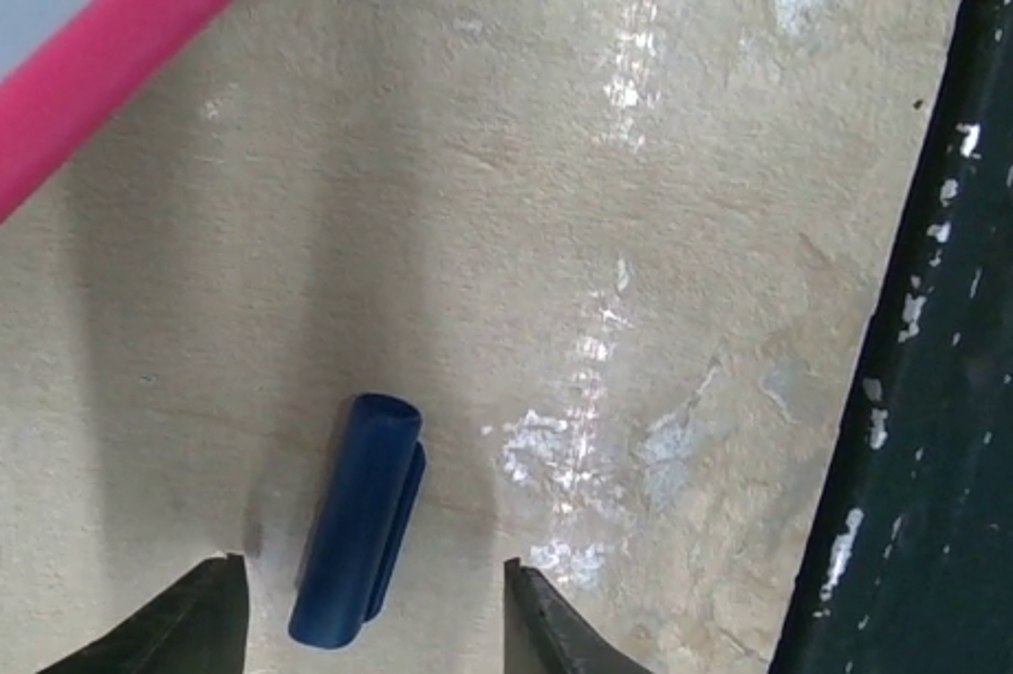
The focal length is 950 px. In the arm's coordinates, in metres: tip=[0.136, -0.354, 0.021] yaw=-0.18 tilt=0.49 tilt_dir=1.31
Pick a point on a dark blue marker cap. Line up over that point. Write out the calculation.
Dark blue marker cap: pixel (375, 479)
Spot straight below the gripper: (369, 577)
Error right in the picture ≈ 0.001 m
Error up in the picture ≈ 0.016 m
Picture right, in the arm's axes = (cos(yaw), sin(yaw)) = (cos(-0.18), sin(-0.18)) = (0.984, -0.179)
Picture up, in the arm's axes = (-sin(yaw), cos(yaw)) = (0.179, 0.984)
Move = error right × picture right + error up × picture up = 0.001 × (0.984, -0.179) + 0.016 × (0.179, 0.984) = (0.004, 0.016) m
New position = tip + move = (0.136, -0.354) + (0.004, 0.016) = (0.140, -0.338) m
Length of the move = √(0.004² + 0.016²) = 0.016 m
Already lined up (within 0.02 m)? 0.016 < 0.02, so yes
